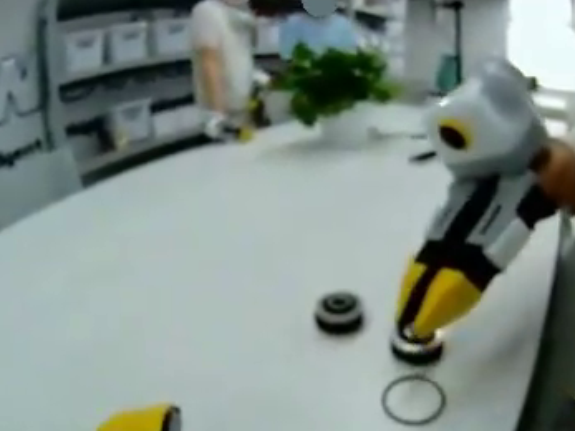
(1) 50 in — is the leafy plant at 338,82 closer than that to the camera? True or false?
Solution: true
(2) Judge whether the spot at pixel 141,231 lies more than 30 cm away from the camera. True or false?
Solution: true
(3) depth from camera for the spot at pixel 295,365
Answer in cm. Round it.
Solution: around 26 cm
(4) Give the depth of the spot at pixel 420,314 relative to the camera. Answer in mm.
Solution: around 201 mm
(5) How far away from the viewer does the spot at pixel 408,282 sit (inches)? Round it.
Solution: around 9 in
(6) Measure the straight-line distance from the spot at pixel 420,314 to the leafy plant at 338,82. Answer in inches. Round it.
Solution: around 31 in
